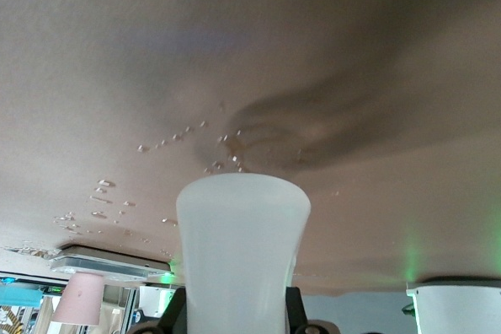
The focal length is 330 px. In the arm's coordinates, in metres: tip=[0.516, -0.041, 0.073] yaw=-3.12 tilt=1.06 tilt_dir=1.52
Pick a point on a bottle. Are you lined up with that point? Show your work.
Bottle: at (241, 257)
Spot straight below the gripper: (257, 160)
Offset right in the image ≈ 0.001 m
Offset up in the image ≈ 0.038 m (measured in the arm's xy plane; from this camera angle, the point appears below the landing spot)
Image right, in the arm's axes = (cos(yaw), sin(yaw)) = (cos(-3.12), sin(-3.12)) = (-1.000, -0.022)
Image up, in the arm's axes = (-sin(yaw), cos(yaw)) = (0.022, -1.000)
Move = offset right · image right + offset up · image up = 0.001 · (-1.000, -0.022) + 0.038 · (0.022, -1.000) = (0.000, -0.038) m
New position = tip + move = (0.516, -0.041) + (0.000, -0.038) = (0.516, -0.079) m
Length of the move = √(0.000² + (-0.038)²) = 0.038 m
Lined up (within 0.02 m)? 0.038 ≥ 0.02, so no
